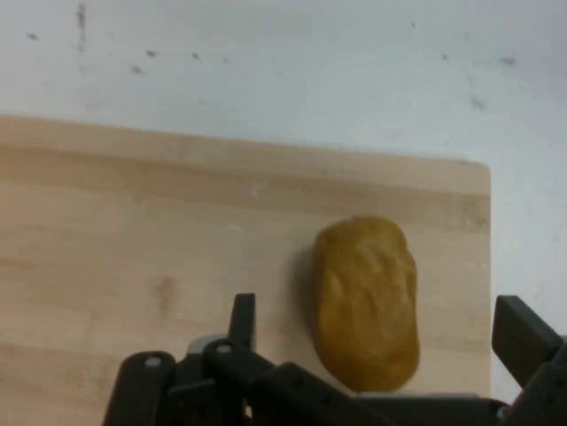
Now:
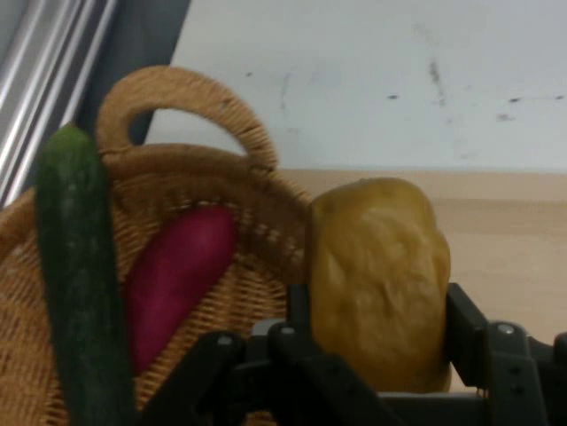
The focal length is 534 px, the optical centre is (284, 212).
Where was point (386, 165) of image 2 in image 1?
[6, 109]
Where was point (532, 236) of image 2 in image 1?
[124, 194]
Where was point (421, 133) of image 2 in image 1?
[50, 78]
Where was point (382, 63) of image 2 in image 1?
out of view
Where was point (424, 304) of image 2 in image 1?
moved
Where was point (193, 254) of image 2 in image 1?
out of view
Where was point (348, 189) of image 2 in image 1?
moved
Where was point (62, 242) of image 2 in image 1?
out of view
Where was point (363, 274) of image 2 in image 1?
moved
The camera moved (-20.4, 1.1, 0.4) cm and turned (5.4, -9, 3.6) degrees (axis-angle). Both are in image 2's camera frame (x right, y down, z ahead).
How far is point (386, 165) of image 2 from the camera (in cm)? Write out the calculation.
Match in image 1: (6, 109)
Lens distortion: small
With the camera's turn undone = (6, 109) rotated by (-5.4, 9, -3.6) degrees = (104, 179)
Shift in x = 104 - 386 = -282 px
Pixels from centre = 104 - 284 = -180 px
Depth = (focal length * move right - pixels from centre * move ahead) / shift = (534 * (-20.4) - (-180) * 0.4) / (-282) = (-10893.6 - (-72)) / (-282) = -10821.6 / (-282) = 38.4 cm
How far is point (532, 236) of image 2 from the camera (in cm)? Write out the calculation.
Match in image 1: (124, 194)
Lens distortion: small
With the camera's turn undone = (124, 194) rotated by (-5.4, 9, -3.6) degrees = (213, 251)
Shift in x = 213 - 532 = -319 px
Pixels from centre = 213 - 284 = -71 px
Depth = (focal length * move right - pixels from centre * move ahead) / shift = (534 * (-20.4) - (-71) * 0.4) / (-319) = (-10893.6 - (-28.4)) / (-319) = -10865.2 / (-319) = 34.1 cm
